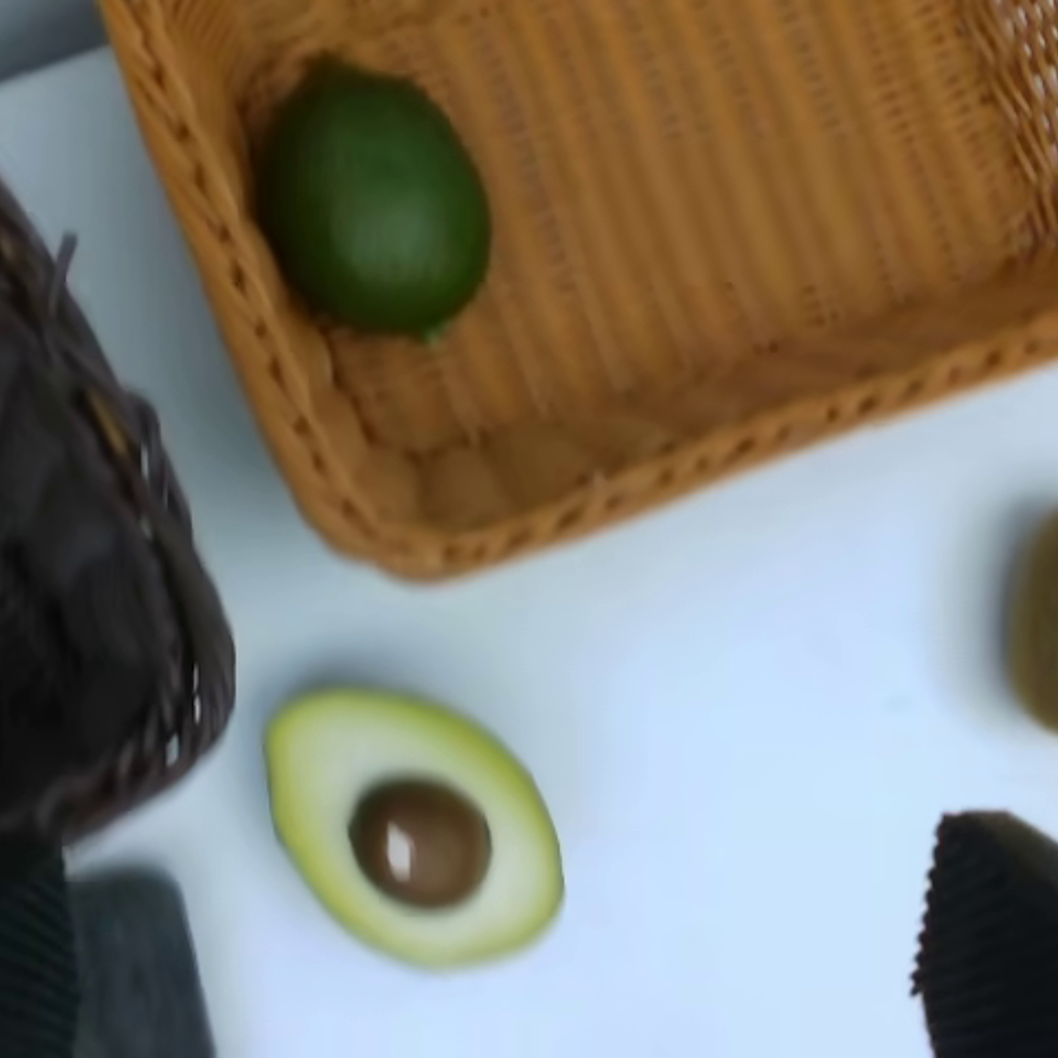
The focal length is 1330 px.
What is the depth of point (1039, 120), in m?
0.424
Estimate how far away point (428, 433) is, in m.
0.392
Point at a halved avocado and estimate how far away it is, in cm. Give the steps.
Pixel: (415, 825)
Endpoints: (347, 690), (482, 960)
Apparent span = √((482 − 347)² + (960 − 690)²) = 302 px
True span ≈ 8.2 cm
Depth = focal length × true span ÷ apparent span = 1330 × 8.2 ÷ 302 = 36.1 cm
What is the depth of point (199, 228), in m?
0.296
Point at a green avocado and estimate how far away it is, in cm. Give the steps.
Pixel: (375, 201)
Endpoints: (259, 146), (487, 261)
Apparent span = √((487 − 259)² + (261 − 146)²) = 255 px
True span ≈ 6.8 cm
Depth = focal length × true span ÷ apparent span = 1330 × 6.8 ÷ 255 = 35.5 cm
